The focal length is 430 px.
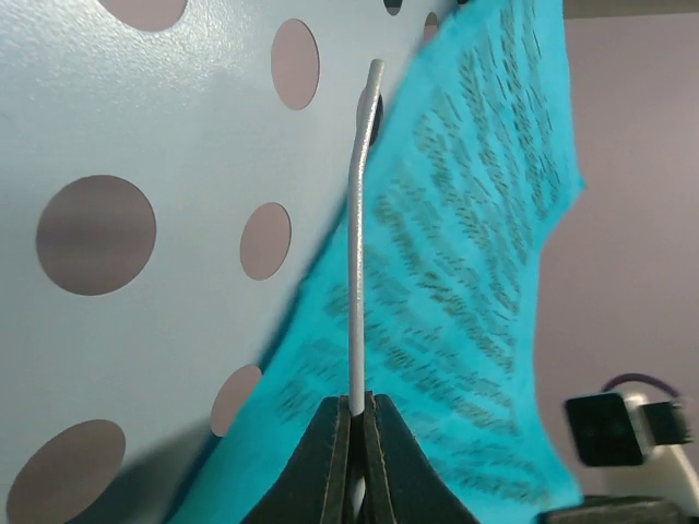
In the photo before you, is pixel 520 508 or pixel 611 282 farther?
pixel 611 282

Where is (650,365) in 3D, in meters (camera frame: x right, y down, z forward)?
(0.455, 0.153, 0.650)

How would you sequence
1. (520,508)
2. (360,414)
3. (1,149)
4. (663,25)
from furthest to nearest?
(663,25), (520,508), (360,414), (1,149)

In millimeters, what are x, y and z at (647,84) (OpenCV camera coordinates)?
(429, -265, 619)

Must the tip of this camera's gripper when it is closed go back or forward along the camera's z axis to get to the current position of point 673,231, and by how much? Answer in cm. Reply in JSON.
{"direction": "forward", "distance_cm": 52.6}

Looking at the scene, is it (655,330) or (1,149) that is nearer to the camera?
(1,149)

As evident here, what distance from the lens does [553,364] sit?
718 mm

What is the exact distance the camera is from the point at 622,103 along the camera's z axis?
636 millimetres

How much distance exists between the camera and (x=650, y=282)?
25.18 inches

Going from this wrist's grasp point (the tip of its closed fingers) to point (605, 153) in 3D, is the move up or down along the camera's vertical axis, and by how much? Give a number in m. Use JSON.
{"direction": "up", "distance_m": 0.208}

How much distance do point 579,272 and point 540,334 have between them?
0.123 metres

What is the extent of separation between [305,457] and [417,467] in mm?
17

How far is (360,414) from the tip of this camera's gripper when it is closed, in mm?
15

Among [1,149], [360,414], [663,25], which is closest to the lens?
[1,149]

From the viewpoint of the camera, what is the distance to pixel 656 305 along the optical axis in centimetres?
63.9

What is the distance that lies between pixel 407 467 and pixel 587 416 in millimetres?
254

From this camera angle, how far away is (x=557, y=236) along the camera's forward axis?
697mm

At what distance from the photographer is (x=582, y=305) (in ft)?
2.249

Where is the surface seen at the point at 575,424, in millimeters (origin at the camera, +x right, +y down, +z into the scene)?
(140, 100, 268)

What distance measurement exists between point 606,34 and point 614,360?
19.73 inches

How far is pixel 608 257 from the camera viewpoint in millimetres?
662

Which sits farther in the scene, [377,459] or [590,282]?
[590,282]

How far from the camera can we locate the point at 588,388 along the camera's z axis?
2.275ft

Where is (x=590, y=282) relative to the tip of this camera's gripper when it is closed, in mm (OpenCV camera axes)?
(376, -8, 582)

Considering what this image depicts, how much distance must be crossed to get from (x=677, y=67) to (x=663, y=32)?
54 mm

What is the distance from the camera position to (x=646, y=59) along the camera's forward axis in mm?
616

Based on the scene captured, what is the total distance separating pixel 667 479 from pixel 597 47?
25.13 inches
